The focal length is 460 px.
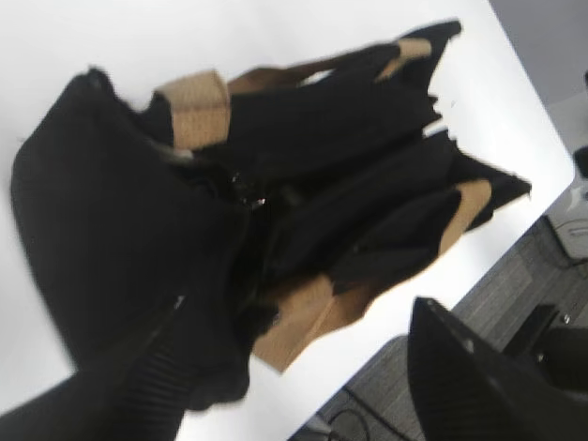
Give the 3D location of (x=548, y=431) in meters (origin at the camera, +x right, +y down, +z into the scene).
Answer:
(0.035, 0.029, 0.065)

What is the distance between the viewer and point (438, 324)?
3.94 inches

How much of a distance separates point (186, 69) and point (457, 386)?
261 millimetres

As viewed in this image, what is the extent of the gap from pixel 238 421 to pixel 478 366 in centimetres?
23.1

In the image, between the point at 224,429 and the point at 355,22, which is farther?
the point at 355,22

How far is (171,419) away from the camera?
0.10 m

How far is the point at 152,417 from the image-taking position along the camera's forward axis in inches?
3.58

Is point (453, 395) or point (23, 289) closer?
point (453, 395)

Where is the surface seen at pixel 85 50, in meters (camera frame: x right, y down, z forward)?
(-0.118, -0.097, 0.262)

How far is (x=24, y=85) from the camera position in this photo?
0.24 metres

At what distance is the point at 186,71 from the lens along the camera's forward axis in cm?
29.3

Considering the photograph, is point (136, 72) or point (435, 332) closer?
point (435, 332)

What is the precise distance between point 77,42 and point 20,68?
0.113ft

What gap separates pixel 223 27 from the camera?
1.030 feet

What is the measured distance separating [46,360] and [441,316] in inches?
8.26

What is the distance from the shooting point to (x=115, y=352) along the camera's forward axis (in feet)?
0.29

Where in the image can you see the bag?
(303, 183)

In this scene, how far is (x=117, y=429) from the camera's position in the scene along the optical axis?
74 millimetres
